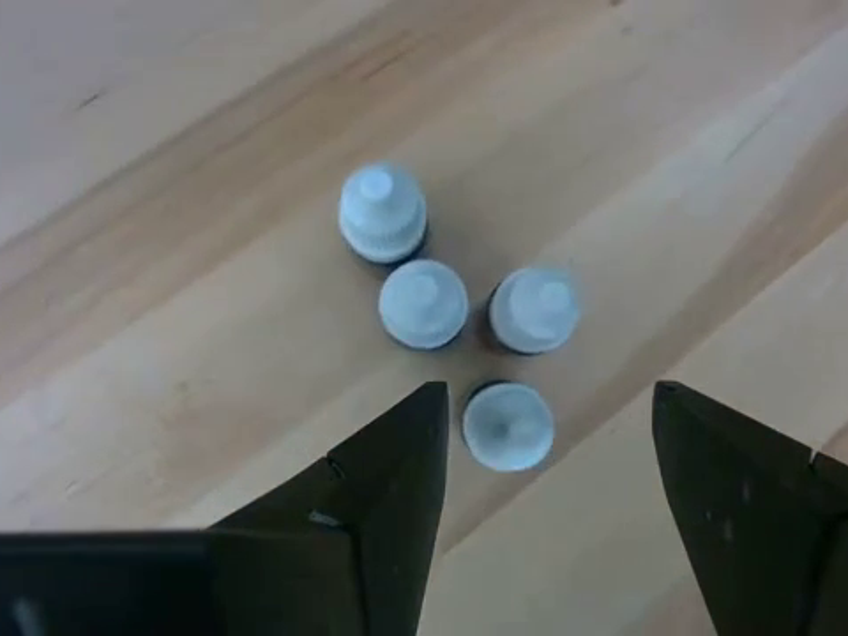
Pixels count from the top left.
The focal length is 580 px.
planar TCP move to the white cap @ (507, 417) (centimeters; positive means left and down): [1.0, 0.2]
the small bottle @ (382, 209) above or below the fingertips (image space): above
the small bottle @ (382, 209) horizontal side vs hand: left
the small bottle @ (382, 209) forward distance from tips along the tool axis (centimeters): 0.9
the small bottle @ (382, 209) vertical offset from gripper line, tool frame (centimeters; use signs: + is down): -3.7
